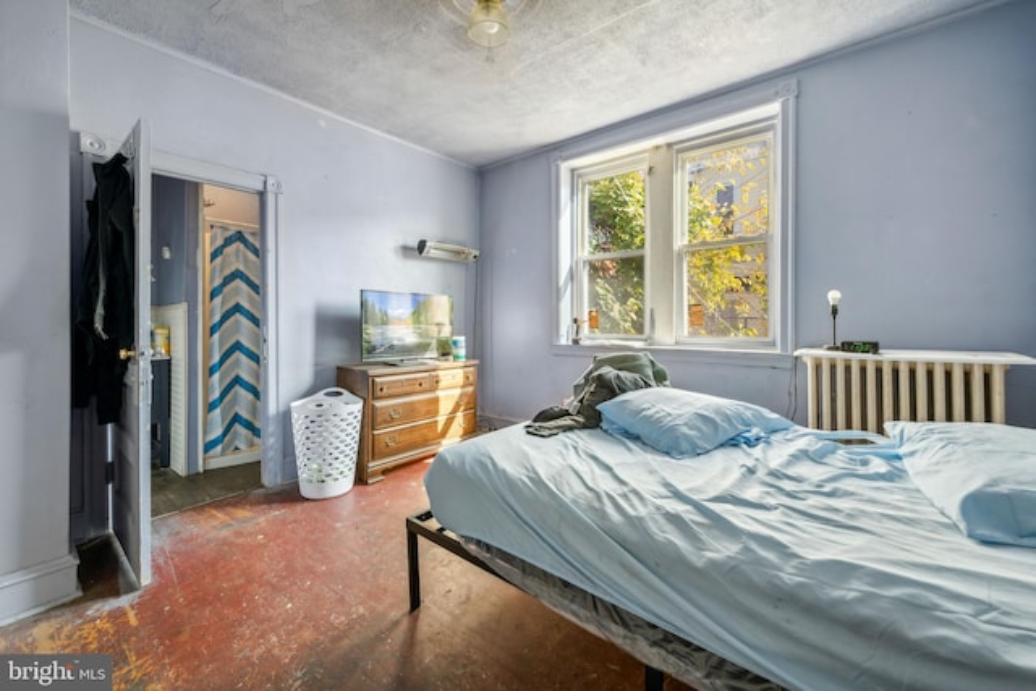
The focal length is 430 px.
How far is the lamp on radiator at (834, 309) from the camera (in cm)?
250.8
